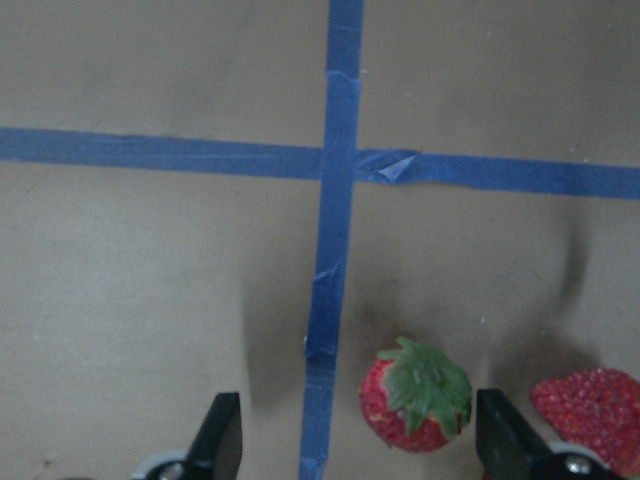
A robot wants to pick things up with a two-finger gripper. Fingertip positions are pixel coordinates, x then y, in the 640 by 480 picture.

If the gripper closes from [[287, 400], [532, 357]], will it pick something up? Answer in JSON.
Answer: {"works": true}

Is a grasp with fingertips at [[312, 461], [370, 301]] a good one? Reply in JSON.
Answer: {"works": false, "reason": "slips"}

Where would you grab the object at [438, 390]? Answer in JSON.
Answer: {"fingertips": [[327, 407], [490, 347]]}

